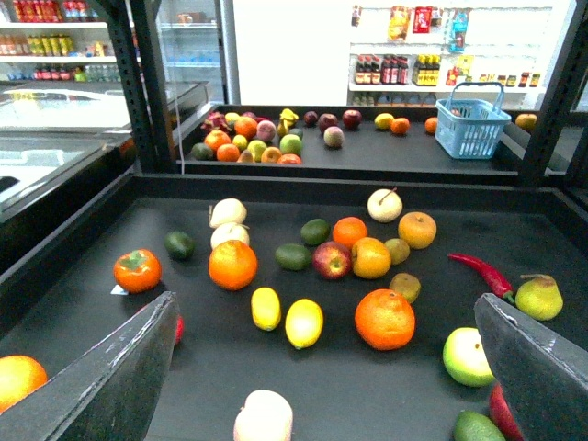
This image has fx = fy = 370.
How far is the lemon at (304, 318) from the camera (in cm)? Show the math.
Actual size: about 8.4 cm
Edges: (304, 299), (304, 347)
Size in pixels = 347 - 299 = 48 px
Distance = focal length * actual size / size in pixels = 370 * 8.4 / 48 = 64.8 cm
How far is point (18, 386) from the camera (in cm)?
49.0
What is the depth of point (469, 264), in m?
0.819
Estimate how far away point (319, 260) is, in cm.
75.7
